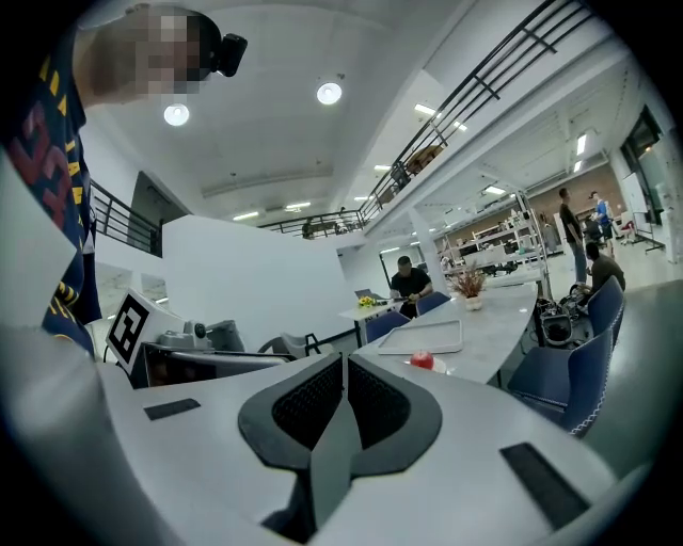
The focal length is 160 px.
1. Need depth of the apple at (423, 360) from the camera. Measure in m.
0.45 meters
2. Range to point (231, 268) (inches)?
112 inches
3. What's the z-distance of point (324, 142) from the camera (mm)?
4591 millimeters
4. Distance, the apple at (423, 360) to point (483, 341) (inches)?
11 inches
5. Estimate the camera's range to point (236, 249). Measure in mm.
2930 millimeters
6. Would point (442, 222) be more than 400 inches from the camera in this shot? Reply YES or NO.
NO
